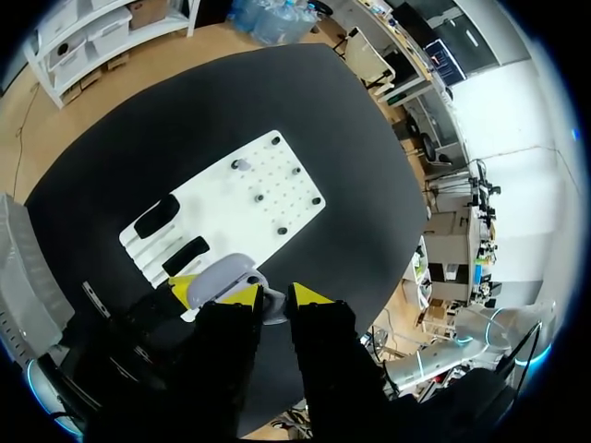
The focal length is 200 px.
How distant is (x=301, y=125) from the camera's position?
33.9 centimetres

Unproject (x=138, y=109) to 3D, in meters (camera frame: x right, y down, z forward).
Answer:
(-0.231, -0.170, 0.214)

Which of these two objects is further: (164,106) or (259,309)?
(164,106)

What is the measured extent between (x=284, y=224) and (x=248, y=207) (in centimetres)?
6.2

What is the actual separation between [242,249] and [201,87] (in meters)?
0.28

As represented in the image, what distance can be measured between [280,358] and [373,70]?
5.211 feet

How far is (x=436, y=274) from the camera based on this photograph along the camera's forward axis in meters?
1.50

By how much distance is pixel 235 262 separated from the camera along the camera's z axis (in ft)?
0.36

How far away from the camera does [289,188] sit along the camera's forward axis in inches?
12.20

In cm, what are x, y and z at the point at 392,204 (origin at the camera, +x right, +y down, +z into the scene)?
(27.8, -2.7, 44.1)

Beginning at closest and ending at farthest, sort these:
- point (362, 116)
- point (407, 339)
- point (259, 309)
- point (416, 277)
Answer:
point (259, 309) → point (362, 116) → point (416, 277) → point (407, 339)

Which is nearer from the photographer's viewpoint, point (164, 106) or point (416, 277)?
point (164, 106)

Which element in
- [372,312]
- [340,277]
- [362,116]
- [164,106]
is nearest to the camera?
[164,106]

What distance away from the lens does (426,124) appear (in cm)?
173.3

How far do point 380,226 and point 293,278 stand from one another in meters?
0.25

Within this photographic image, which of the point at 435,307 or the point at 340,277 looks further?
the point at 435,307

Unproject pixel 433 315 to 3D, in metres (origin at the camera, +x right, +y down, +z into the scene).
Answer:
(1.830, 1.222, 1.616)

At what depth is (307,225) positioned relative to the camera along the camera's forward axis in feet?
1.06

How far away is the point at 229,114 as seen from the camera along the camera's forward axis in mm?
281

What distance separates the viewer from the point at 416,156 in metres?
1.97

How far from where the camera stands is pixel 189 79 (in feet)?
0.83

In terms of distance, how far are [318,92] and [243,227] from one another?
0.33 metres

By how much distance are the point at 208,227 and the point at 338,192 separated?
24.2 centimetres
